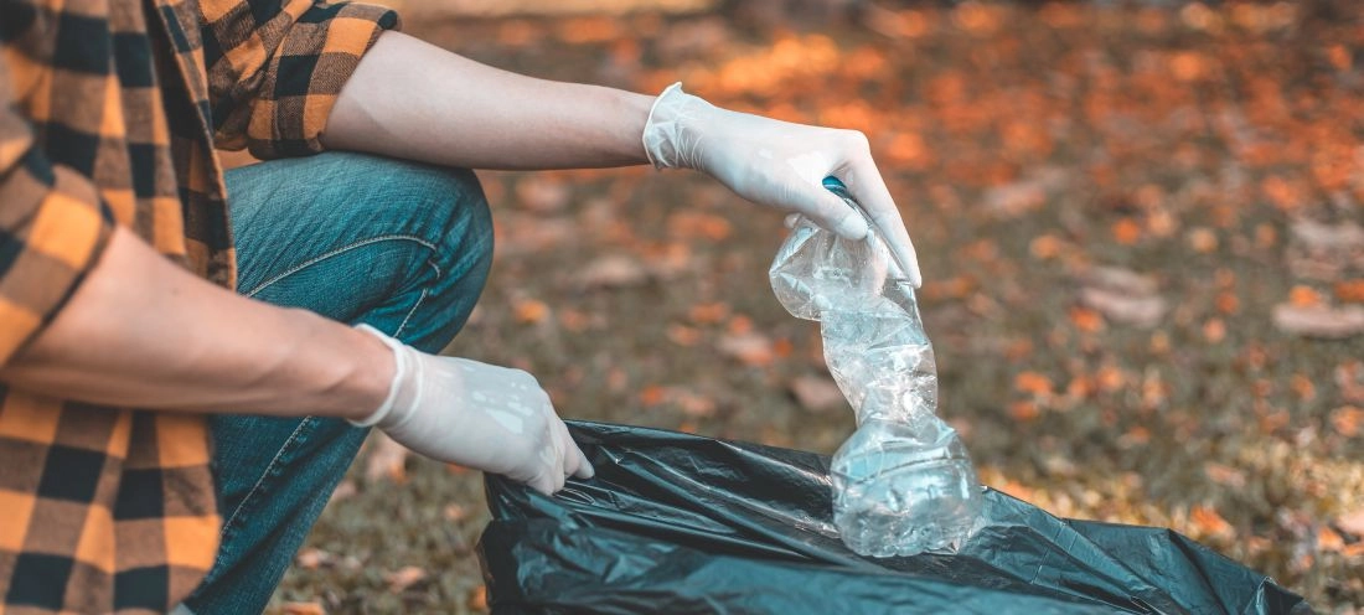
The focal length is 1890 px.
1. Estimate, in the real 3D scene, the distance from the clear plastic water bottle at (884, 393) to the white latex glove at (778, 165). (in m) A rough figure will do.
around 0.15 m
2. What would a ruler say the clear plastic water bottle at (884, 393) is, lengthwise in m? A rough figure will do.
around 0.23 m
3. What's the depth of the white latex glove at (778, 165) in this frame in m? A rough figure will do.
around 1.13 m
